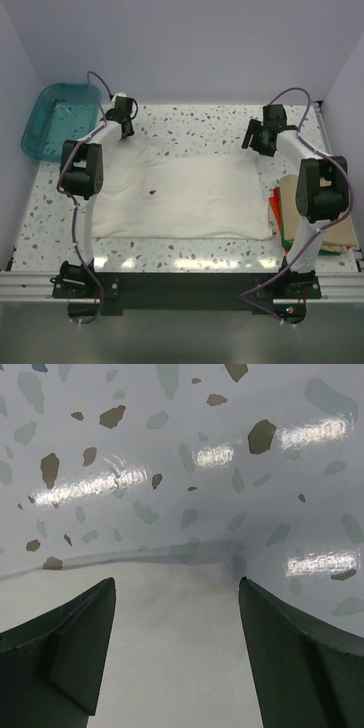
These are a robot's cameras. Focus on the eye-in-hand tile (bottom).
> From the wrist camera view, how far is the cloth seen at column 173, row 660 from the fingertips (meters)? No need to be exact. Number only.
0.10
